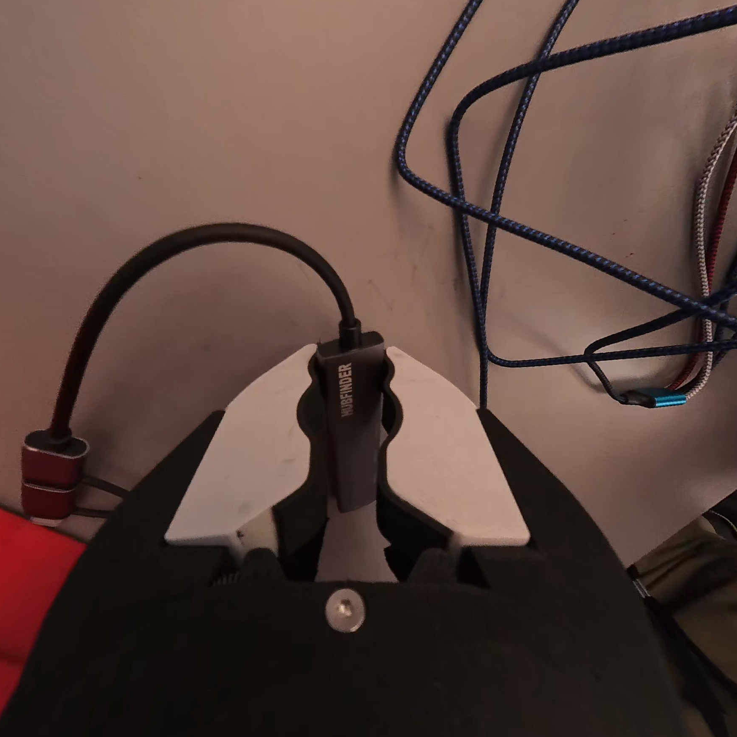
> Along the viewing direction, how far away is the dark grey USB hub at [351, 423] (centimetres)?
It's about 12.7 centimetres away.
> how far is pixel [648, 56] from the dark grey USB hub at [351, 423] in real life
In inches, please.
Somewhere around 7.3 inches.
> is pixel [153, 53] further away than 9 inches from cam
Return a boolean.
false
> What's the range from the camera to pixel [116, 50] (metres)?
0.093 metres.
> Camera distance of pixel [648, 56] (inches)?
About 5.6 inches from the camera.
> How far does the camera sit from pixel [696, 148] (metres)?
Looks like 0.164 metres.
